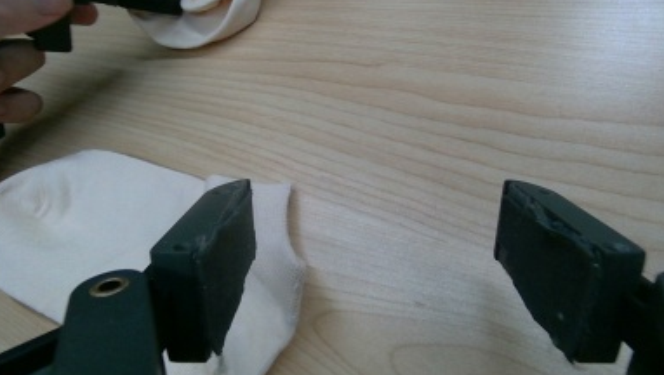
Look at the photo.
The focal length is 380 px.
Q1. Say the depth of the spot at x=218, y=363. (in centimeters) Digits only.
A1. 13

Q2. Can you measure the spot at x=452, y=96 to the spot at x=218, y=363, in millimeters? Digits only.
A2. 147

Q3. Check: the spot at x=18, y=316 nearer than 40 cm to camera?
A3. Yep.

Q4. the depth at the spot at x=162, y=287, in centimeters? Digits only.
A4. 7

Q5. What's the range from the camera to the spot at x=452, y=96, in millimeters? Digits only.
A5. 174

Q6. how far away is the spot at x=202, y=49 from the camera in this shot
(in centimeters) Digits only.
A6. 25

